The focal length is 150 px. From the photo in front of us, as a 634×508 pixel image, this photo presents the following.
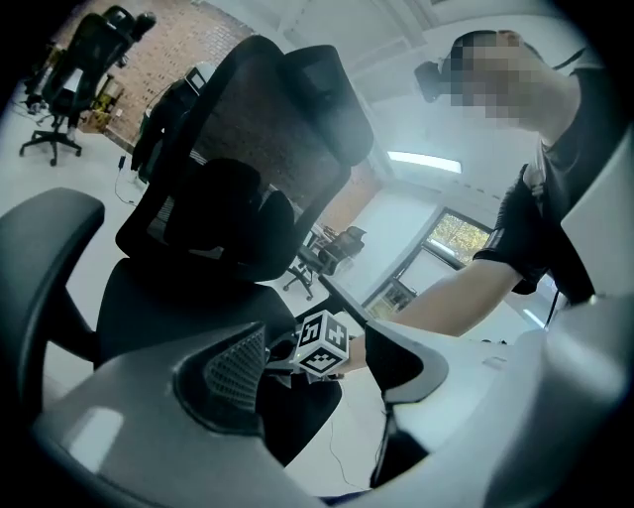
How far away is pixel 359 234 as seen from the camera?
6.568 feet

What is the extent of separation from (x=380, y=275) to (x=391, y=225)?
3.158 ft

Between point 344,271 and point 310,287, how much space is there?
0.849 m

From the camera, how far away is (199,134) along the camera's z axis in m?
0.185

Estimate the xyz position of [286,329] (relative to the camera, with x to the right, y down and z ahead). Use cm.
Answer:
(-9.2, 23.5, 41.6)

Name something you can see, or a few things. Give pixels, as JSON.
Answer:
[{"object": "seat", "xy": [167, 298]}]

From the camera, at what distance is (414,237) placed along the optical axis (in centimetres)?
222.7

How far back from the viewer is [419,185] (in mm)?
2505

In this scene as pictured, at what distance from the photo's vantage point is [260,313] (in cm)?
41.2

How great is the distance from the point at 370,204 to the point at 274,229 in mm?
3152

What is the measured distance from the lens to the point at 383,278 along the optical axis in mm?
2402

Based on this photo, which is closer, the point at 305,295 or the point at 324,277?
the point at 324,277

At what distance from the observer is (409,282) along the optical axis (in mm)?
2277

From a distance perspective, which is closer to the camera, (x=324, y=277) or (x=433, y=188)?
(x=324, y=277)

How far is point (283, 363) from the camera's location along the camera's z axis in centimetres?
24.2

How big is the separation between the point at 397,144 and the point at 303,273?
8.695 feet

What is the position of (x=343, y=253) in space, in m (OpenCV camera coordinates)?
(0.339, 0.020, 1.953)

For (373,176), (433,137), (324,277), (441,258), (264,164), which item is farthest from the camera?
(373,176)
